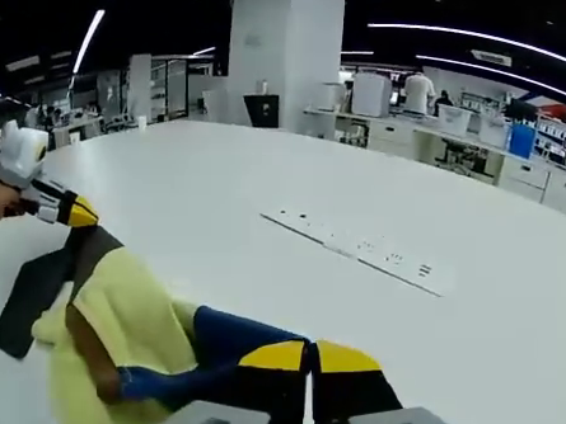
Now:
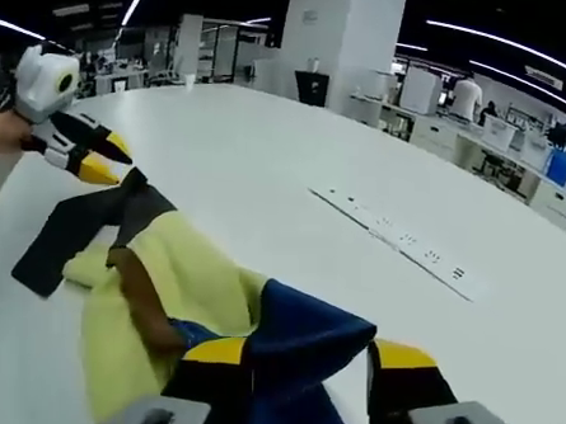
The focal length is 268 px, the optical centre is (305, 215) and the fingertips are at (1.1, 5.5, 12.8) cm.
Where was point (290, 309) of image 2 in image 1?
[219, 334]
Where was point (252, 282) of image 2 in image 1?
[184, 313]
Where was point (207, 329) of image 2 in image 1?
[153, 371]
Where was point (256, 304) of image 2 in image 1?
[192, 335]
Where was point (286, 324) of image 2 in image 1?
[216, 350]
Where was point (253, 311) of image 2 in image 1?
[193, 343]
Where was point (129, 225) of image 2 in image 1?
[78, 280]
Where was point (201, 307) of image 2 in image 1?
[146, 349]
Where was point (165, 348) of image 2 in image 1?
[114, 399]
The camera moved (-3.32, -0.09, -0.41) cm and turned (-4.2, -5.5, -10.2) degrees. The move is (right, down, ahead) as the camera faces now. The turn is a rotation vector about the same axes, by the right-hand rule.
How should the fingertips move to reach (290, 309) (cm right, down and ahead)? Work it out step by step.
Match in image 1: (219, 334)
Lens distortion: too large to triangulate
Depth ≈ 16.4 cm
Right of the camera ≈ -1.0 cm
Down from the camera ≈ 6.0 cm
Offset = (right, down, depth) - fingertips = (-1.0, 6.0, 16.4) - (1.1, 5.5, 12.8) = (-2.1, 0.5, 3.6) cm
Is that point where the fingertips would close? no
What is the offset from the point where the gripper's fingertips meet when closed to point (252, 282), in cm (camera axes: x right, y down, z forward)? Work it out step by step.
Match in image 1: (184, 313)
Lens distortion: too large to triangulate
Depth ≈ 18.6 cm
Right of the camera ≈ -3.8 cm
Down from the camera ≈ 4.8 cm
Offset = (right, down, depth) - fingertips = (-3.8, 4.8, 18.6) - (1.1, 5.5, 12.8) = (-4.9, -0.7, 5.8) cm
Is that point where the fingertips would close? no
